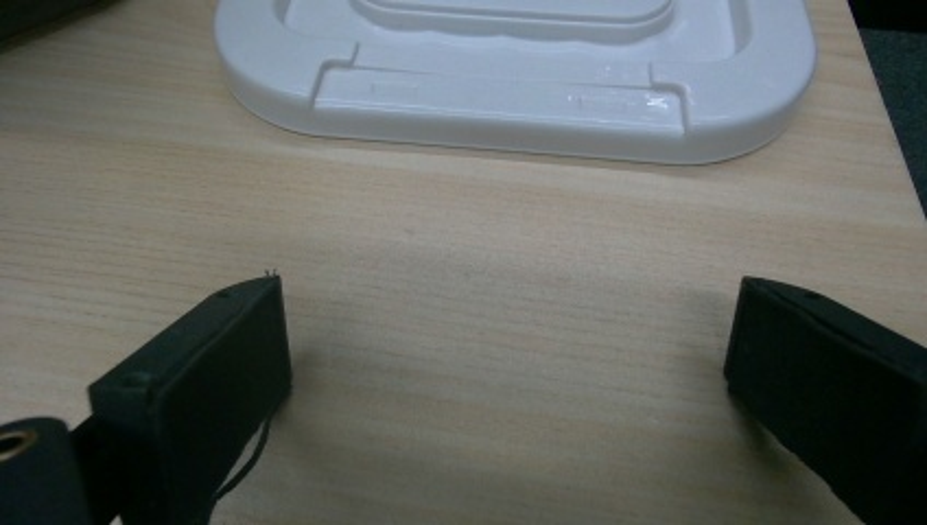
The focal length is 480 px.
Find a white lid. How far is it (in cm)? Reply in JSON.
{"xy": [659, 82], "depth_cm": 12.2}
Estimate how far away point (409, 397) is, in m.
0.097
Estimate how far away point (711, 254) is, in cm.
11.2
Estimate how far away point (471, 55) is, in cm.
13.7
